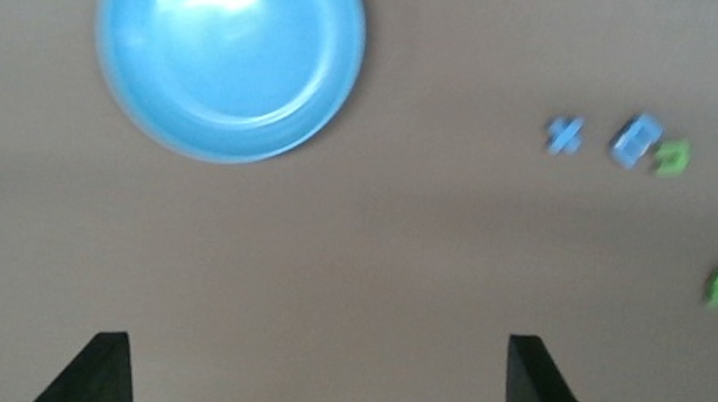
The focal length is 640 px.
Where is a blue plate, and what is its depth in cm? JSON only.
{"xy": [230, 15], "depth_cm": 50.0}
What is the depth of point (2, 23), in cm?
50.8
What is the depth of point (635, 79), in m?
0.516
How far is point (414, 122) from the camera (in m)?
0.521
